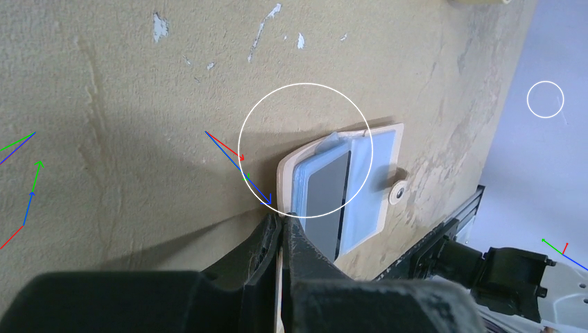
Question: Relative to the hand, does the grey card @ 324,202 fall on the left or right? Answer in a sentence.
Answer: Relative to the end effector, the grey card @ 324,202 falls on the right.

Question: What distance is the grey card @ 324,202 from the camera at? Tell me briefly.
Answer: The depth at the grey card @ 324,202 is 17.7 cm.

